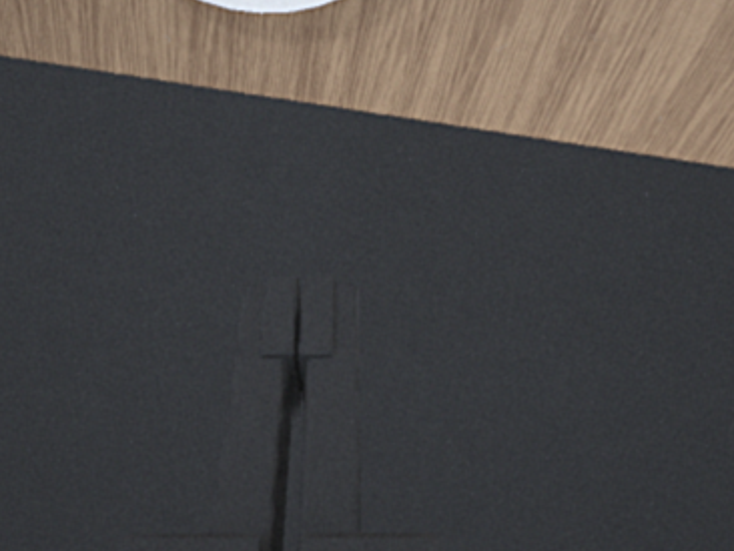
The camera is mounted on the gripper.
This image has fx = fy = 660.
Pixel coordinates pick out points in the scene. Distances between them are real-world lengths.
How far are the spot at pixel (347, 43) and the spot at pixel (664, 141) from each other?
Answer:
0.23 metres
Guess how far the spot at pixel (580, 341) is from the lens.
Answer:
2.05 metres
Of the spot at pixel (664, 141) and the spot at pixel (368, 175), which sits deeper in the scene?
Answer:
The spot at pixel (368, 175)
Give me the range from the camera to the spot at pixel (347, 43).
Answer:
0.40 metres
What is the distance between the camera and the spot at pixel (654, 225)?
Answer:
1.71 metres
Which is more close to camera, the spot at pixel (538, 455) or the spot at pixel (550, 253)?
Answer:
The spot at pixel (550, 253)
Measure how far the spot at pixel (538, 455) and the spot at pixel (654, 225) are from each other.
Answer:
1.18 metres
